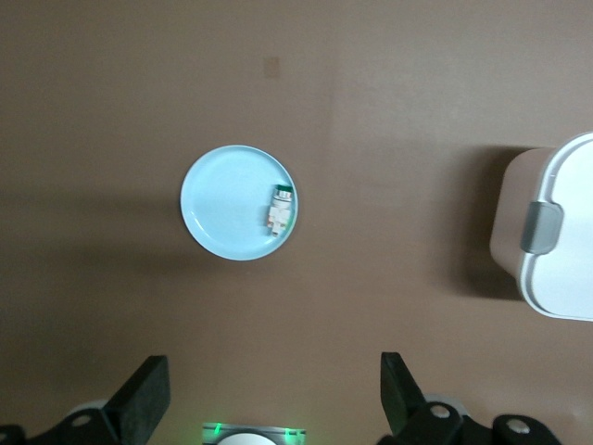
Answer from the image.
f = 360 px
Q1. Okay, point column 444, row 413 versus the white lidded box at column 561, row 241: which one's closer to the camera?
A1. Point column 444, row 413.

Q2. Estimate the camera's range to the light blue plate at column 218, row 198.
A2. 58.2 centimeters.

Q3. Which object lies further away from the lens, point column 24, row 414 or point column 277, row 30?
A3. Point column 24, row 414.

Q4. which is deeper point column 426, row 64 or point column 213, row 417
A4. Point column 213, row 417.

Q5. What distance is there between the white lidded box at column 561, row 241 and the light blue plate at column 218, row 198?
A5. 48.1 centimeters.

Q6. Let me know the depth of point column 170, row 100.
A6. 55.0 centimeters.

